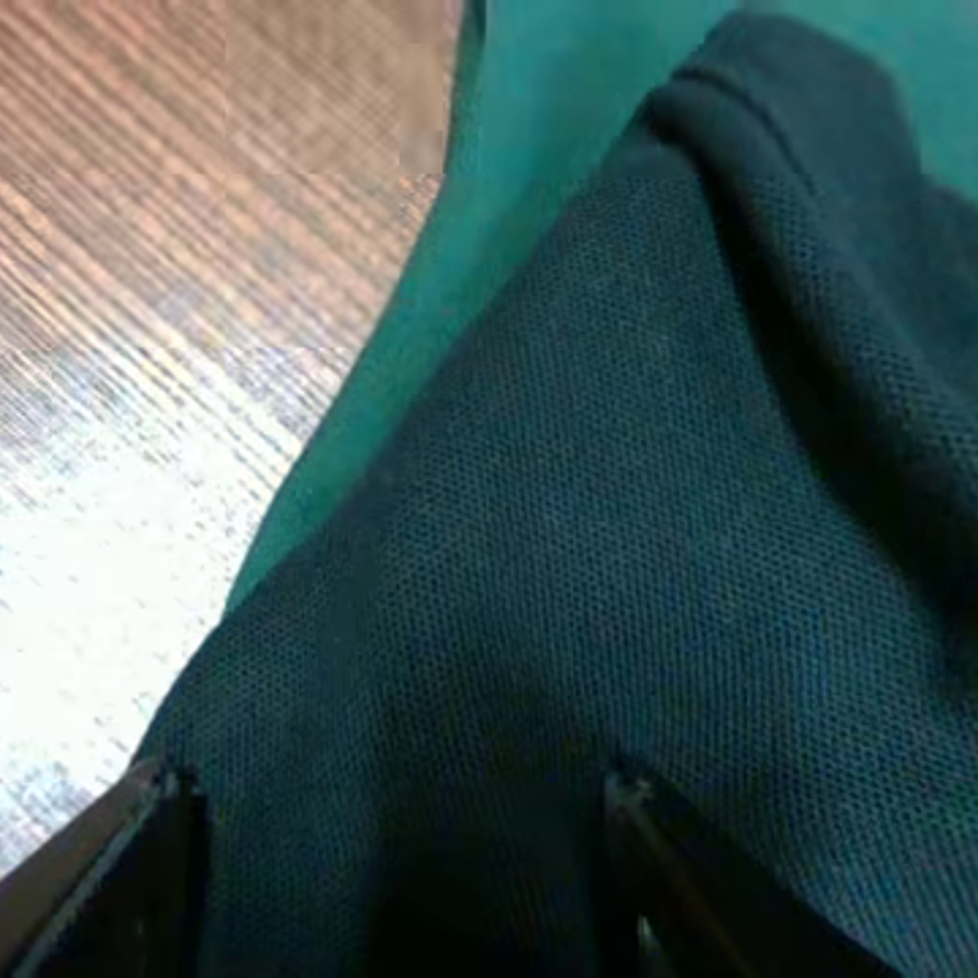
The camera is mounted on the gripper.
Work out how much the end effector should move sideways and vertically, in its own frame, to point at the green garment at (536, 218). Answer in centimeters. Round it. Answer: right by 2 centimeters and up by 5 centimeters
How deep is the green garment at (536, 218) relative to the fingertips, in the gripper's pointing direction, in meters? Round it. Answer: roughly 0.08 meters
